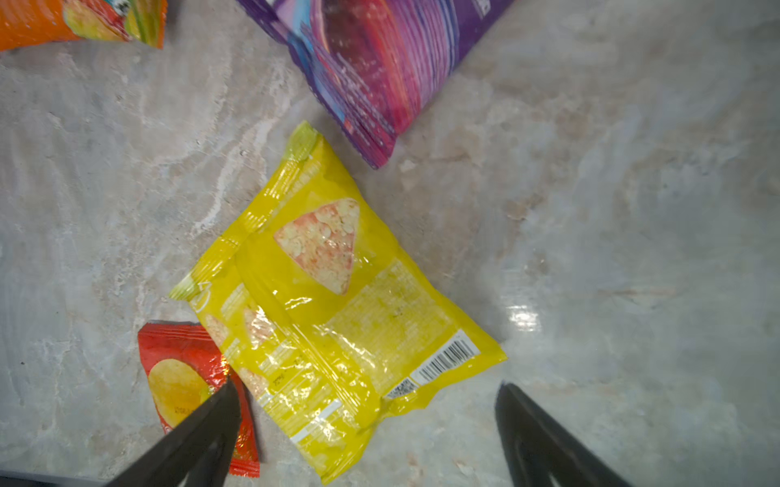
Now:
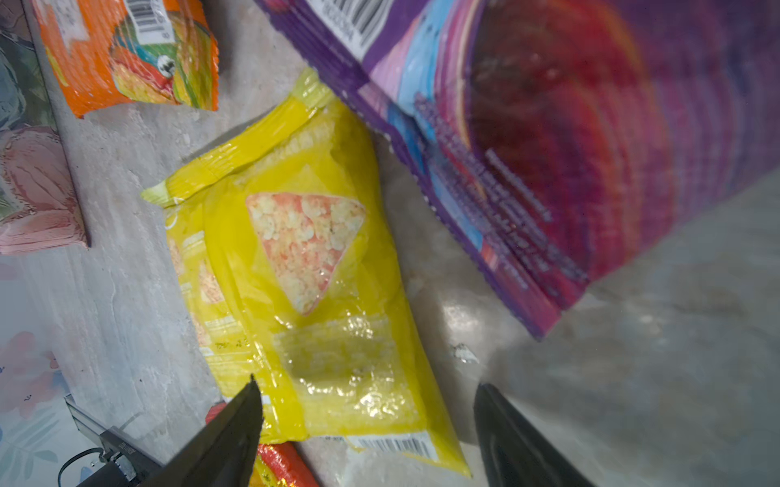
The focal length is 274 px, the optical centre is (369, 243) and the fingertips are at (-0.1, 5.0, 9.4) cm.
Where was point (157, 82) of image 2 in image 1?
[109, 18]
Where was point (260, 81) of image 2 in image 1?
[200, 33]
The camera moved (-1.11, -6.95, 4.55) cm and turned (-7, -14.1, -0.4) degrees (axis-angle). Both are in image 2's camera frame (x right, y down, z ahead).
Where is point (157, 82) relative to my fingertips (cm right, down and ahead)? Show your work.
Same point in image 1: (109, 18)
Lens distortion: small, but non-square pixels can throw off triangulation
Depth ≈ 11.6 cm
Right of the camera ≈ -9.0 cm
Down from the camera ≈ -6.5 cm
Offset = (right, down, depth) - fingertips = (-9.0, -6.5, 11.6) - (-0.1, 5.0, 9.4) = (-8.9, -11.5, 2.2) cm
Would closing now pinch that exact spot? no
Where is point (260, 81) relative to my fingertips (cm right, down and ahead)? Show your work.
Same point in image 1: (200, 33)
Lens distortion: small, but non-square pixels can throw off triangulation
Depth ≈ 11.6 cm
Right of the camera ≈ -4.6 cm
Down from the camera ≈ -6.5 cm
Offset = (right, down, depth) - fingertips = (-4.6, -6.5, 11.6) - (-0.1, 5.0, 9.4) = (-4.5, -11.5, 2.2) cm
Would closing now pinch that exact spot? no
